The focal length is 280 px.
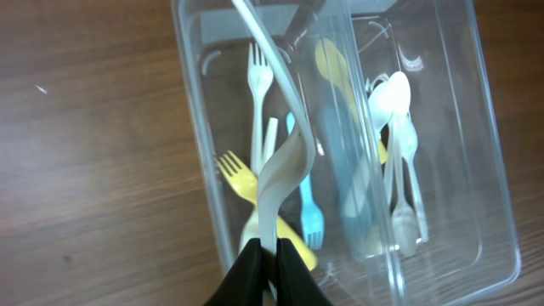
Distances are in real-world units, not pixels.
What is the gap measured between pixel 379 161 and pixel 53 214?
0.344m

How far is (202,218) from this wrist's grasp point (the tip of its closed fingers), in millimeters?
212

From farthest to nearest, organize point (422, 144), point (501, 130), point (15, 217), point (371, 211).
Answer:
point (501, 130)
point (422, 144)
point (371, 211)
point (15, 217)

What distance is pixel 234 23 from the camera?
0.862 ft

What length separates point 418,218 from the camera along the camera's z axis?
33.9 cm

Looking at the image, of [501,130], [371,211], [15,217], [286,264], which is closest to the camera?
[286,264]

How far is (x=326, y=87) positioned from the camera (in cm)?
32.2

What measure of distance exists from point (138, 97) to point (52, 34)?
100 millimetres

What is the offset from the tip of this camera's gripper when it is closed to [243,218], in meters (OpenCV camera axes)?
(-0.030, 0.036, 0.205)

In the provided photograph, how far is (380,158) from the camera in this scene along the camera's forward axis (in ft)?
1.068

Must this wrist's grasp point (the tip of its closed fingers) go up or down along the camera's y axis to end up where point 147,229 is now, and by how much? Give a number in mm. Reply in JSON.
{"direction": "down", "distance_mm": 43}

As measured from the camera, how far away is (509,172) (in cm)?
38.2

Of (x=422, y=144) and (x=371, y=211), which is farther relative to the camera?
(x=422, y=144)

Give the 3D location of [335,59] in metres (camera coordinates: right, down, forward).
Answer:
(0.072, -0.107, 0.312)

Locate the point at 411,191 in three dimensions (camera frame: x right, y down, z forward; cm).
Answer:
(17.2, 4.7, 33.8)

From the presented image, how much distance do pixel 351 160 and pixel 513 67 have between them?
0.952ft

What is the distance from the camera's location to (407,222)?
32.3 cm

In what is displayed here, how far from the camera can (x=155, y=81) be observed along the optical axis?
287 millimetres

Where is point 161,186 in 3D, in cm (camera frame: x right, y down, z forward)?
(-11.4, 3.4, 28.4)

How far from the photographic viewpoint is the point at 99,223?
0.271m

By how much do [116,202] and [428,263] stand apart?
0.373m

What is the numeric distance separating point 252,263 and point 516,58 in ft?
1.660

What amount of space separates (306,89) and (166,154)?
0.171m

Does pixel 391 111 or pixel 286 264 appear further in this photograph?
pixel 391 111

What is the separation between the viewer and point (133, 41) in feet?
0.931

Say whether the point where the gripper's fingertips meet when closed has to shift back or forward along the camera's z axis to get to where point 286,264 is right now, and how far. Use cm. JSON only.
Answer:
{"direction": "back", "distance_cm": 2.3}

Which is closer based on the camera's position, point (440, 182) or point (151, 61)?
point (151, 61)
